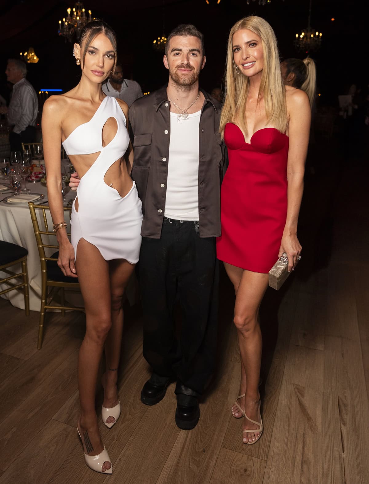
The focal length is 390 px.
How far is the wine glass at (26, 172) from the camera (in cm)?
316.4
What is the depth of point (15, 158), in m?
3.350
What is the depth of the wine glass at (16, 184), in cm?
298.6
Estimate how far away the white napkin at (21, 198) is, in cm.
284.2
